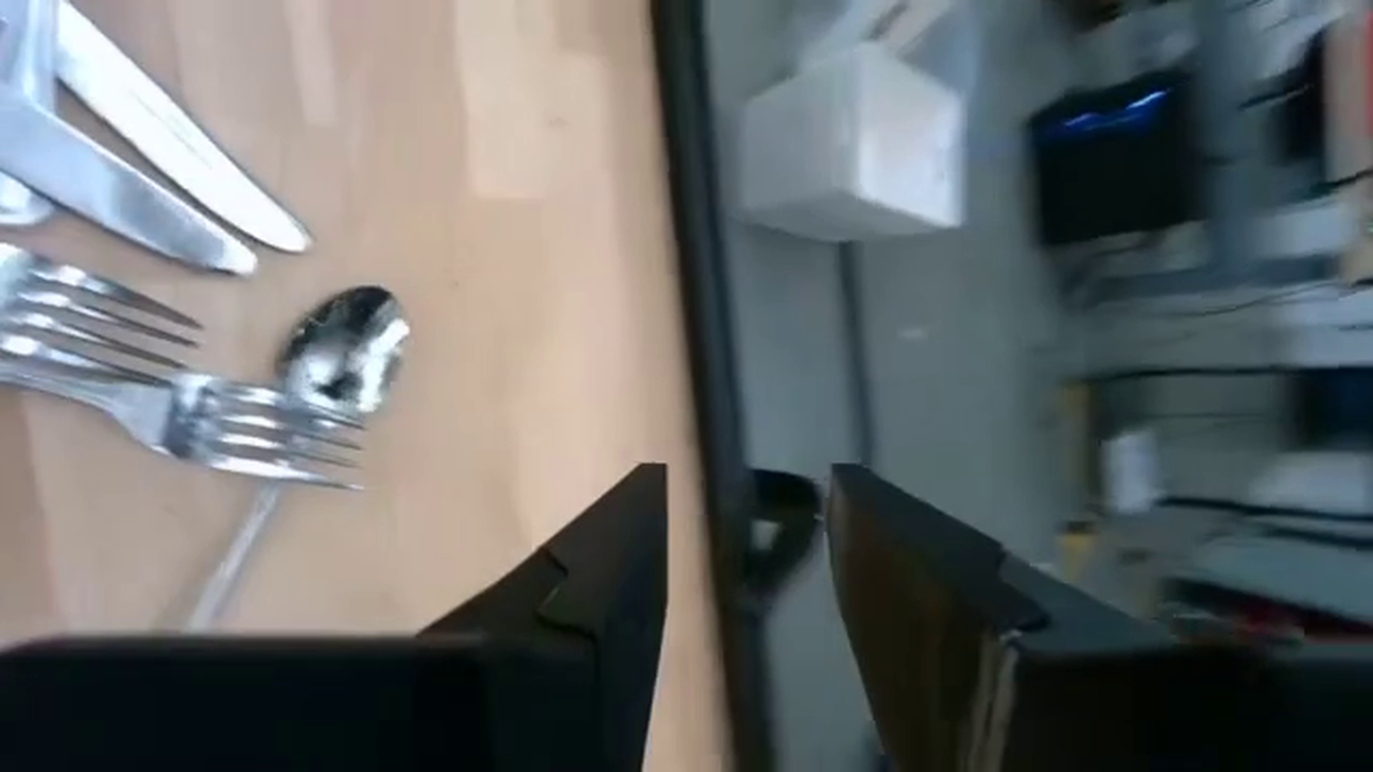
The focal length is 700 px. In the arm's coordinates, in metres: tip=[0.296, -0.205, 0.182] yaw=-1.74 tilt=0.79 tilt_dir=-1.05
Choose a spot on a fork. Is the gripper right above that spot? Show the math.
Fork: at (217, 421)
Where the gripper would land: (394, 477)
Error right in the picture ≈ -0.057 m
Error up in the picture ≈ 0.018 m
Picture right, in the arm's axes = (cos(yaw), sin(yaw)) = (cos(-1.74), sin(-1.74)) = (-0.168, -0.986)
Picture up, in the arm's axes = (-sin(yaw), cos(yaw)) = (0.986, -0.168)
Move = error right × picture right + error up × picture up = -0.057 × (-0.168, -0.986) + 0.018 × (0.986, -0.168) = (0.027, 0.053) m
Goal = tip + move = (0.296, -0.205) + (0.027, 0.053) = (0.323, -0.152) m
Distance to move = √(0.027² + 0.053²) = 0.059 m
Lined up (within 0.02 m)? 0.059 ≥ 0.02, so no
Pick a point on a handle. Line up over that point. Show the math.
Handle: at (217, 590)
Where the gripper would land: (394, 477)
Error right in the picture ≈ -0.053 m
Error up in the picture ≈ -0.036 m
Picture right, in the arm's axes = (cos(yaw), sin(yaw)) = (cos(-1.74), sin(-1.74)) = (-0.168, -0.986)
Picture up, in the arm's axes = (-sin(yaw), cos(yaw)) = (0.986, -0.168)
Move = error right × picture right + error up × picture up = -0.053 × (-0.168, -0.986) + (-0.036) × (0.986, -0.168) = (-0.027, 0.058) m
Goal = tip + move = (0.296, -0.205) + (-0.027, 0.058) = (0.269, -0.147) m
Distance to move = √((-0.027)² + 0.058²) = 0.064 m
Lined up to begin with (within 0.02 m)? 0.064 ≥ 0.02, so no
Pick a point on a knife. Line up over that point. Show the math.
Knife: at (101, 76)
Where the gripper would land: (394, 477)
Error right in the picture ≈ -0.093 m
Error up in the picture ≈ 0.118 m
Picture right, in the arm's axes = (cos(yaw), sin(yaw)) = (cos(-1.74), sin(-1.74)) = (-0.168, -0.986)
Picture up, in the arm's axes = (-sin(yaw), cos(yaw)) = (0.986, -0.168)
Move = error right × picture right + error up × picture up = -0.093 × (-0.168, -0.986) + 0.118 × (0.986, -0.168) = (0.132, 0.072) m
Goal = tip + move = (0.296, -0.205) + (0.132, 0.072) = (0.428, -0.133) m
Distance to move = √(0.132² + 0.072²) = 0.150 m
Lined up to begin with (within 0.02 m)? 0.150 ≥ 0.02, so no
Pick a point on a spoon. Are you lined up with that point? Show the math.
Spoon: at (340, 354)
Where the gripper would land: (394, 477)
Error right in the picture ≈ -0.024 m
Error up in the picture ≈ 0.041 m
Picture right, in the arm's axes = (cos(yaw), sin(yaw)) = (cos(-1.74), sin(-1.74)) = (-0.168, -0.986)
Picture up, in the arm's axes = (-sin(yaw), cos(yaw)) = (0.986, -0.168)
Move = error right × picture right + error up × picture up = -0.024 × (-0.168, -0.986) + 0.041 × (0.986, -0.168) = (0.044, 0.017) m
Goal = tip + move = (0.296, -0.205) + (0.044, 0.017) = (0.340, -0.188) m
Distance to move = √(0.044² + 0.017²) = 0.047 m
Lined up (within 0.02 m)? 0.047 ≥ 0.02, so no
